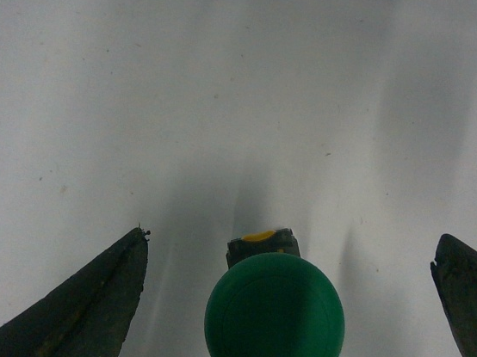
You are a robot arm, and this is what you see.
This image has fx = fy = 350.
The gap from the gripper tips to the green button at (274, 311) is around 0.02 meters.
